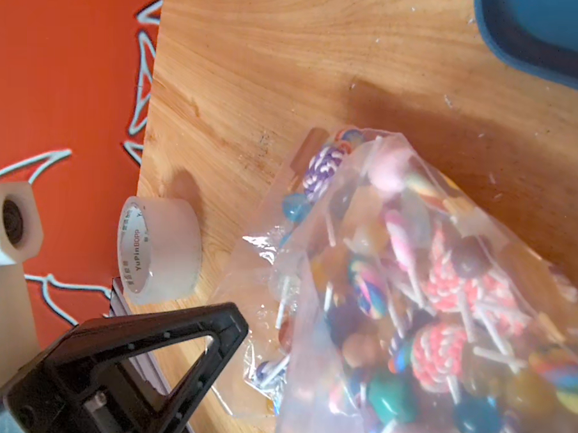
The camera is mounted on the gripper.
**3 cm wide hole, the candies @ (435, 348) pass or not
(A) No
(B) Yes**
(B)

